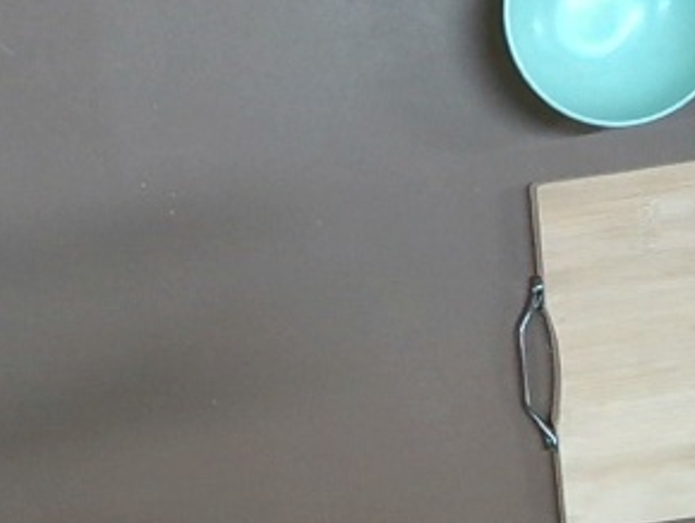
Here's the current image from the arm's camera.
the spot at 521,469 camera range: 63 centimetres
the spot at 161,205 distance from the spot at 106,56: 10 centimetres
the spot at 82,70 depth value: 56 centimetres
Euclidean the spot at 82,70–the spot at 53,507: 29 centimetres
